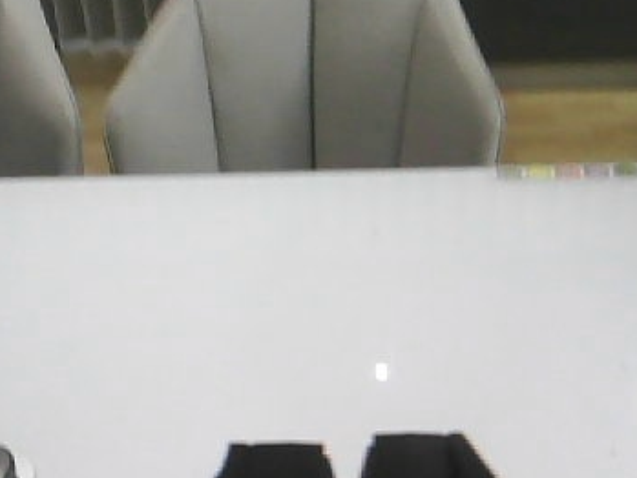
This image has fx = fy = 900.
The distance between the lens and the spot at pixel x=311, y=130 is 1205 mm.
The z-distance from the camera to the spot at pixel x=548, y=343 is 619 mm.
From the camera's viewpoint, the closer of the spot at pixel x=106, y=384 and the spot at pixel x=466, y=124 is the spot at pixel x=106, y=384.
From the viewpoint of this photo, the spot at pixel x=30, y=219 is 827 mm away.
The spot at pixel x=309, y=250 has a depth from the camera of 753 mm.
